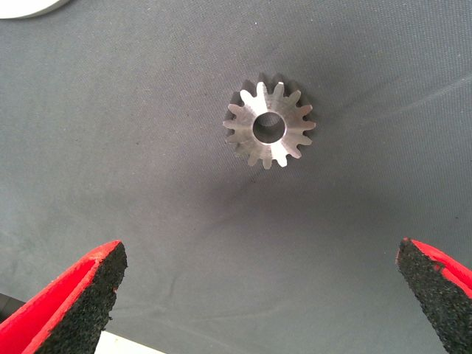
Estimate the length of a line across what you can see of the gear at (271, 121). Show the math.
Actual size ≈ 3.8 cm
Opposite edges: (243, 155), (299, 91)
Size in pixels = sqrt((299 - 243)^2 + (155 - 91)^2) = 85 px
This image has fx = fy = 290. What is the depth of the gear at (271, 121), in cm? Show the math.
Distance from the camera = focal length * actual size / size in pixels = 290 * 3.8 / 85 = 13.0 cm
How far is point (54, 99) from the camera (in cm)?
15.7
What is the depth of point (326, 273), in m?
0.204
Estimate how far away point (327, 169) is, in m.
0.164
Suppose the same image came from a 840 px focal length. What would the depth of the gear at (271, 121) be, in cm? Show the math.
Distance from the camera = focal length * actual size / size in pixels = 840 * 3.8 / 85 = 37.6 cm
